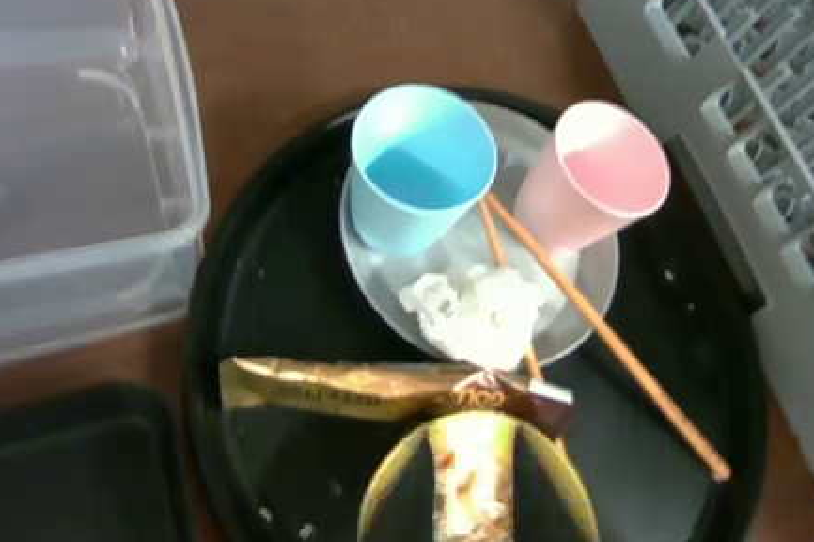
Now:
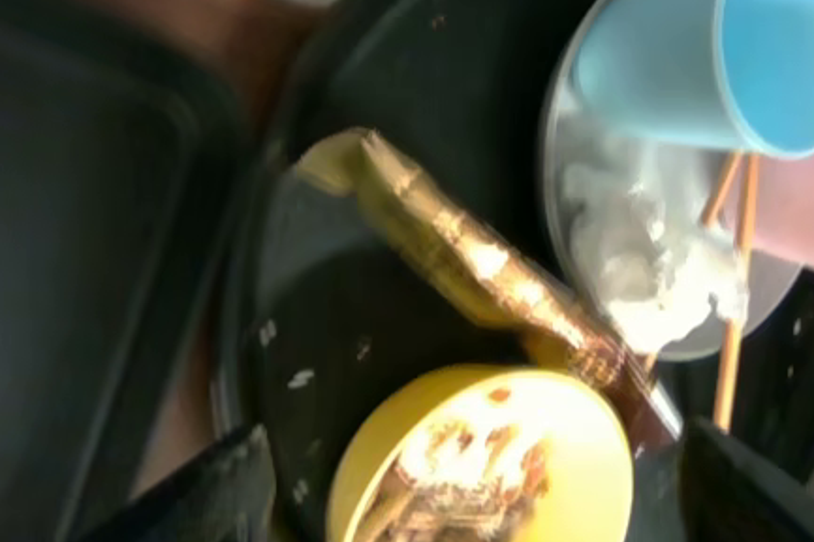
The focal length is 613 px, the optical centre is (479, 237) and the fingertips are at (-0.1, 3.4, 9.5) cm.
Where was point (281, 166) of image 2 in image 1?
[212, 413]
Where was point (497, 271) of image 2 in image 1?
[365, 383]
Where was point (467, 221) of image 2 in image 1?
[322, 368]
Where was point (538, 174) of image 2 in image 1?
[379, 310]
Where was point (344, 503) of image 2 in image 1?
out of view
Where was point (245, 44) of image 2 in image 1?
[158, 361]
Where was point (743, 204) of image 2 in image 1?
[518, 235]
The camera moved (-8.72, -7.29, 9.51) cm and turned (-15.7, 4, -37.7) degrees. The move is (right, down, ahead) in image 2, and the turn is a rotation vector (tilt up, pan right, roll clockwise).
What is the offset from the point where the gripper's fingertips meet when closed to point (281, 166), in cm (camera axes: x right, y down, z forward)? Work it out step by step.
In image 1: (212, 413)
Lens distortion: small
With the camera's turn undone = (212, 413) rotated by (15.7, -4, 37.7) degrees = (162, 36)
Disparity in y = 36 - 166 = -130 px
Pixels from centre = 36 - 237 = -201 px
Depth = (focal length * move down - pixels from centre * move ahead) / disparity = (613 * (-7.29) - (-201) * 9.51) / (-130) = (-4468.77 - (-1911.51)) / (-130) = -2557.26 / (-130) = 19.7 cm
Right of the camera = (x - centre x) * depth / focal length = (281 - 479) * 19.7 / 613 = -6.4 cm
Down from the camera = (y - centre y) * depth / focal length = (166 - 237) * 19.7 / 613 = -2.3 cm
Offset = (right, down, depth) - fingertips = (-6.4, -2.3, 19.7) - (-0.1, 3.4, 9.5) = (-6.3, -5.7, 10.2) cm
Would closing now pinch that exact spot? no
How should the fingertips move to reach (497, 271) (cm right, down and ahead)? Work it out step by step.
In image 1: (365, 383)
Lens distortion: small
With the camera's turn undone = (365, 383) rotated by (15.7, -4, 37.7) degrees = (311, 111)
Disparity in x = 311 - 497 = -186 px
Pixels from centre = 311 - 479 = -168 px
Depth = (focal length * move right - pixels from centre * move ahead) / disparity = (613 * (-8.72) - (-168) * 9.51) / (-186) = (-5345.36 - (-1597.68)) / (-186) = -3747.68 / (-186) = 20.1 cm
Right of the camera = (x - centre x) * depth / focal length = (497 - 479) * 20.1 / 613 = 0.6 cm
Down from the camera = (y - centre y) * depth / focal length = (271 - 237) * 20.1 / 613 = 1.1 cm
Offset = (right, down, depth) - fingertips = (0.6, 1.1, 20.1) - (-0.1, 3.4, 9.5) = (0.7, -2.3, 10.6) cm
Would closing now pinch that exact spot? no
